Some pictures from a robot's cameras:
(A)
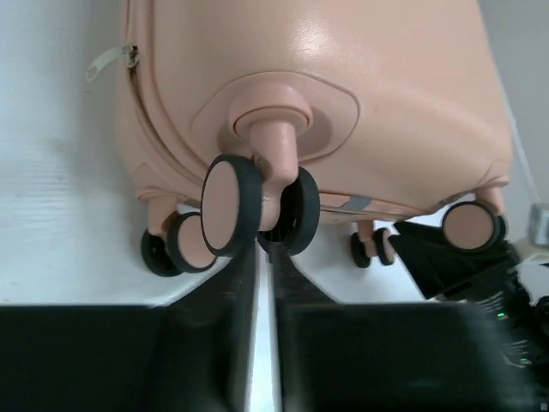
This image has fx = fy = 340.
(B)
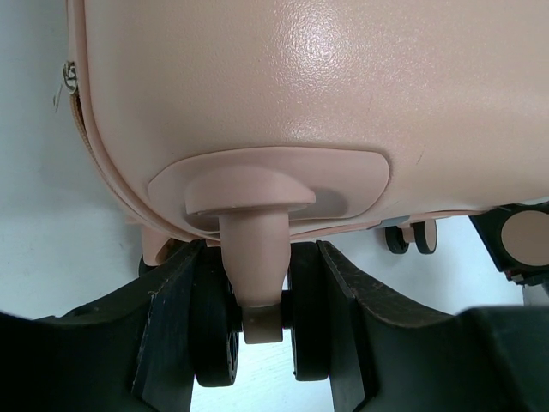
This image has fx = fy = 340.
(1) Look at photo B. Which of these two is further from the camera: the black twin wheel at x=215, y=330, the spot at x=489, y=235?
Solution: The spot at x=489, y=235
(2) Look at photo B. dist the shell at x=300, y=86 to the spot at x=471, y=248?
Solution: 563 mm
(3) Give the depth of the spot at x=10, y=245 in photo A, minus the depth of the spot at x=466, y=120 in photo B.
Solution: 124 mm
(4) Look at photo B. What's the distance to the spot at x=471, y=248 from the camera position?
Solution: 549 mm
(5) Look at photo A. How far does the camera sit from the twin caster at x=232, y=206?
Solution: 160 mm
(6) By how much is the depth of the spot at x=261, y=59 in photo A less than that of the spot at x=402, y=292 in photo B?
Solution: 293 mm
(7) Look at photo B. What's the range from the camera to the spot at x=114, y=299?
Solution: 80 mm
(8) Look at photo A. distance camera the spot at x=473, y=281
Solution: 339 mm
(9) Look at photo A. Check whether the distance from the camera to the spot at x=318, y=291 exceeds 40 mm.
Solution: Yes
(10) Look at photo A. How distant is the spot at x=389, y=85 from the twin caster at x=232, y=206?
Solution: 121 mm
